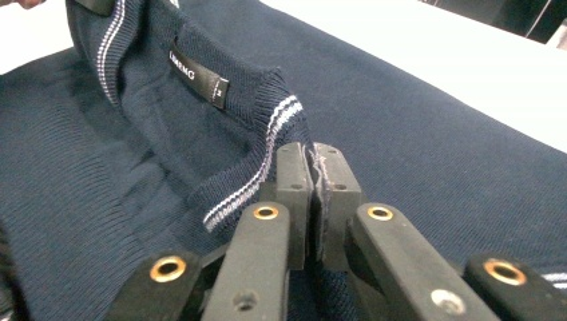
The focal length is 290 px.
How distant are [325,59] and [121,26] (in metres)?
0.182

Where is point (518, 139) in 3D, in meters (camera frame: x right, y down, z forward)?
(0.184, -0.016, 0.225)

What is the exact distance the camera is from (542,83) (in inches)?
12.17

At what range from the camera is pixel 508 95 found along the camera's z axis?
29.1 cm

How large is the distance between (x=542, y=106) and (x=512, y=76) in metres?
0.052

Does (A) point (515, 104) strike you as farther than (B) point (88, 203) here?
Yes

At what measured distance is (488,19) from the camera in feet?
4.528

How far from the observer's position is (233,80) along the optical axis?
160mm

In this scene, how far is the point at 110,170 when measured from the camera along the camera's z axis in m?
0.191

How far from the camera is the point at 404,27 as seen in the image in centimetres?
38.8

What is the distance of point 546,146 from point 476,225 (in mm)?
109

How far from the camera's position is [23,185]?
7.13 inches

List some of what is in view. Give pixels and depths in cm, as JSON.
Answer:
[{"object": "dark neck label", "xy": [195, 75], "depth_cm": 17.6}]

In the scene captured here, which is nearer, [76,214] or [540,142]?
[76,214]

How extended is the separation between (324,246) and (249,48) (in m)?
0.272

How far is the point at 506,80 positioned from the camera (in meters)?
0.309

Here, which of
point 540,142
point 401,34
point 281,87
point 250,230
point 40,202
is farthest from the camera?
point 401,34

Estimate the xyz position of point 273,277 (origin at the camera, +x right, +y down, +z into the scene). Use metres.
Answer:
(-0.002, 0.021, 0.053)
